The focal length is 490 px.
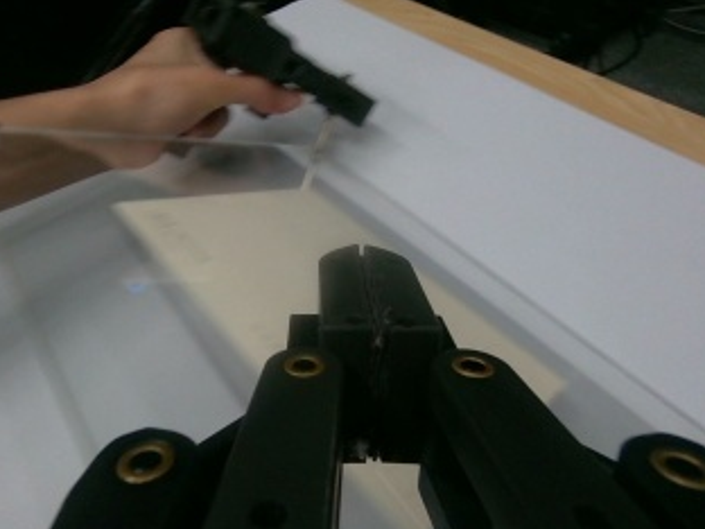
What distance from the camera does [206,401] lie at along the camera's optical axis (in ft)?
0.868

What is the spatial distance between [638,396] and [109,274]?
0.323m

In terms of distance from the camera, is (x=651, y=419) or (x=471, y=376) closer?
(x=471, y=376)

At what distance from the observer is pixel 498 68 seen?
0.486 metres

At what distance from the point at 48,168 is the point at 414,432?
0.925 ft

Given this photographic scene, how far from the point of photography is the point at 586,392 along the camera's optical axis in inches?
10.33

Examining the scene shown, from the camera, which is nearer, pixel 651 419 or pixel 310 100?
pixel 651 419

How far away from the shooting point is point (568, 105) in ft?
1.357

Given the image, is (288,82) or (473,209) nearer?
(288,82)

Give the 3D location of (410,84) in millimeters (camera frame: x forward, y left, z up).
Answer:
(445, -50, 161)

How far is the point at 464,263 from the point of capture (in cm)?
31.7

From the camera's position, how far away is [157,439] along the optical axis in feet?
0.192

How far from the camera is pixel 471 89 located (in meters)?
0.436

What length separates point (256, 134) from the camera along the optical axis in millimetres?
412

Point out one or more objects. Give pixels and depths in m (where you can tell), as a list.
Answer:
- clear plastic plate (48,335)
- cream card (251,238)
- thin metal post (317,154): 0.391 m

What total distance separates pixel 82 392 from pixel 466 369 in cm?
26.7

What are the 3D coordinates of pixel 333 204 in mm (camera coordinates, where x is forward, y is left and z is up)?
(355, 15, 43)

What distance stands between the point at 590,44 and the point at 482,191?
1518 mm
